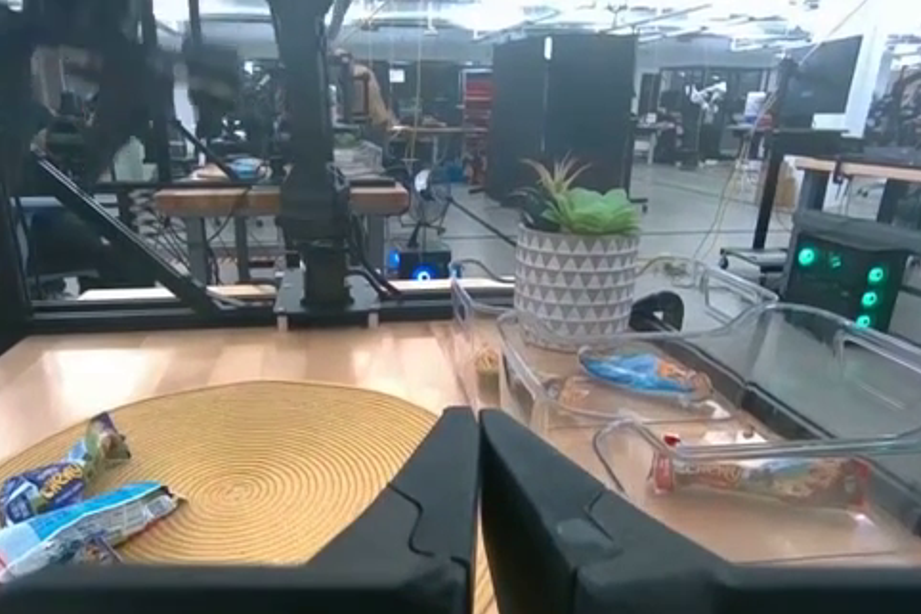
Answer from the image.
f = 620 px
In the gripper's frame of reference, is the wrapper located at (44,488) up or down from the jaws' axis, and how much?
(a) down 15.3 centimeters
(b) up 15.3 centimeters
a
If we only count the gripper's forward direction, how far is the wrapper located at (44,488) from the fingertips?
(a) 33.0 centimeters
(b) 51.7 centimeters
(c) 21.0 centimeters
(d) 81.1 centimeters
c
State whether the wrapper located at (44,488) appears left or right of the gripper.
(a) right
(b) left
b
